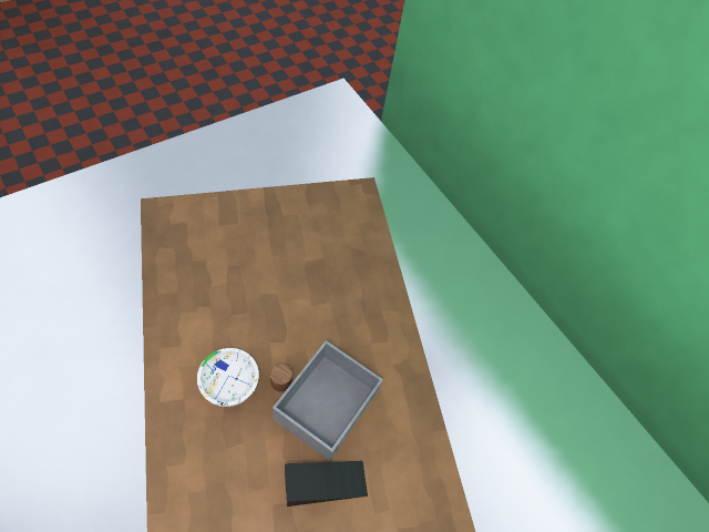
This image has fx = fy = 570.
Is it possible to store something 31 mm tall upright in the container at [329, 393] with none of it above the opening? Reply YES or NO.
YES
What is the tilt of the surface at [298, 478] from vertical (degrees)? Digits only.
71
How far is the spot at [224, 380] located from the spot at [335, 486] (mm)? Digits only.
207
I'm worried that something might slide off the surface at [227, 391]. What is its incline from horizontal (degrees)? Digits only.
0
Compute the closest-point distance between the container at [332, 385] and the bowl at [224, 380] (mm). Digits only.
39
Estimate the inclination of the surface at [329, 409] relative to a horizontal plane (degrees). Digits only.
0
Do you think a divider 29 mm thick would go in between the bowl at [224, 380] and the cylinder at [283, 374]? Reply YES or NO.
NO
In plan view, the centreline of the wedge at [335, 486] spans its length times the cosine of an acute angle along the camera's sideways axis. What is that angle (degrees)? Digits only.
8
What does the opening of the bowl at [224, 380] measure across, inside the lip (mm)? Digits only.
72
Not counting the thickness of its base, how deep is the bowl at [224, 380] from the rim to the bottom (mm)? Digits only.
20
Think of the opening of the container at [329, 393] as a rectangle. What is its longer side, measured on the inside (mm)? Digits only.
111
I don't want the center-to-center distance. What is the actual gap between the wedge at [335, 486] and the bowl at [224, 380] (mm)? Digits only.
102
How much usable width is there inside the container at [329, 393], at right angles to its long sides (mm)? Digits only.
88
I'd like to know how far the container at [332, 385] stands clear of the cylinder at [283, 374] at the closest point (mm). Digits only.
8
